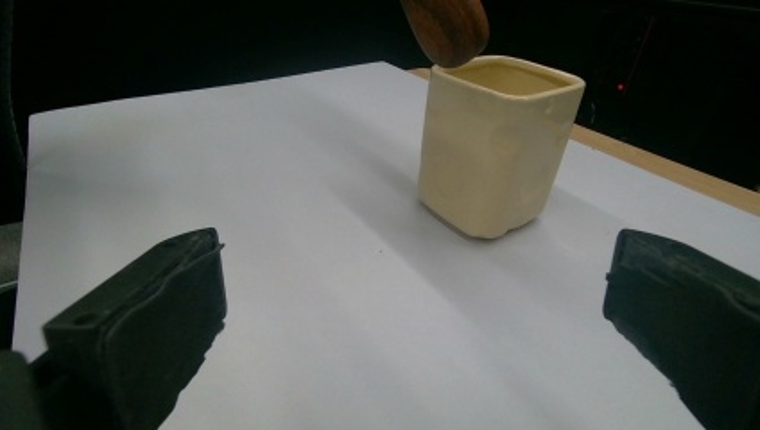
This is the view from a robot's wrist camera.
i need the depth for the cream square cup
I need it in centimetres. 22.1 cm.
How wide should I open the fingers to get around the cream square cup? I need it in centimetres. 9.7 cm.
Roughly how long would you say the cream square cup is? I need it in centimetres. 13.7 cm.
